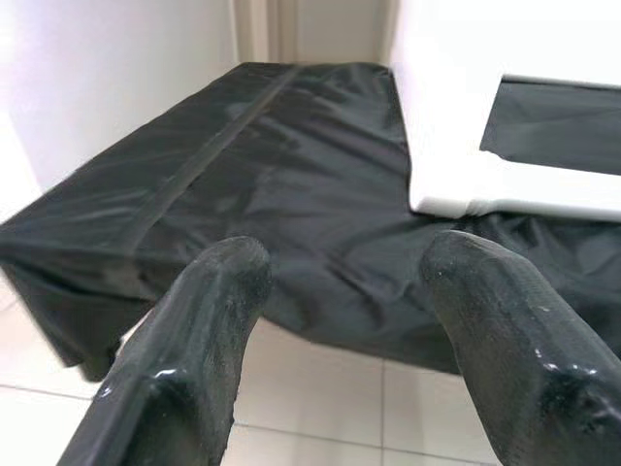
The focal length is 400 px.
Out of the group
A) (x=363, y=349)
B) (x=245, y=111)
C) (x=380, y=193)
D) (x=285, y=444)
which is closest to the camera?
(x=363, y=349)

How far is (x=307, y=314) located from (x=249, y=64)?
0.671 meters

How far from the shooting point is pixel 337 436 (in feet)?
2.880

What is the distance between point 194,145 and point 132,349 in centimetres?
38.0

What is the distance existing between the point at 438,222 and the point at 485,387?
0.780 feet

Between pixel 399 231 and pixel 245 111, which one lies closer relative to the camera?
pixel 399 231

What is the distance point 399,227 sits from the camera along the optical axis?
0.295 metres

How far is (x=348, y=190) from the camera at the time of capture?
13.27 inches

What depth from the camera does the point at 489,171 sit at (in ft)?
0.904

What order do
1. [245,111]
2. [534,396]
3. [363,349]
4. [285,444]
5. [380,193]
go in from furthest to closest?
[285,444]
[245,111]
[380,193]
[363,349]
[534,396]

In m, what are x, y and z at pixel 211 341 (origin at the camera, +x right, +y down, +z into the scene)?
(-0.017, 0.018, 0.064)

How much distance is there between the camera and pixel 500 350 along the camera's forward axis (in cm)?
6.7

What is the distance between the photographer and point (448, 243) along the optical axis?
0.095 metres

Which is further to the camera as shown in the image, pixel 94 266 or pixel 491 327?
pixel 94 266

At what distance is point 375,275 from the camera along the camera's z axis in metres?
0.253

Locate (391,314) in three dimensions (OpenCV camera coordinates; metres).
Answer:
(0.047, 0.049, 0.239)

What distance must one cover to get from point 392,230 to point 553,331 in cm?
23.2

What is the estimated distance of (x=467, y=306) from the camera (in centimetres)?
7.9

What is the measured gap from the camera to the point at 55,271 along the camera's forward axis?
264 millimetres

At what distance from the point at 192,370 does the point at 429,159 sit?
27.3cm

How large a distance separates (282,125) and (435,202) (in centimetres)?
24.4

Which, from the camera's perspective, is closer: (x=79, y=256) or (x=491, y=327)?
(x=491, y=327)

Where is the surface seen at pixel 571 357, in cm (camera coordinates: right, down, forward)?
(3.7, 1.8, 5.7)
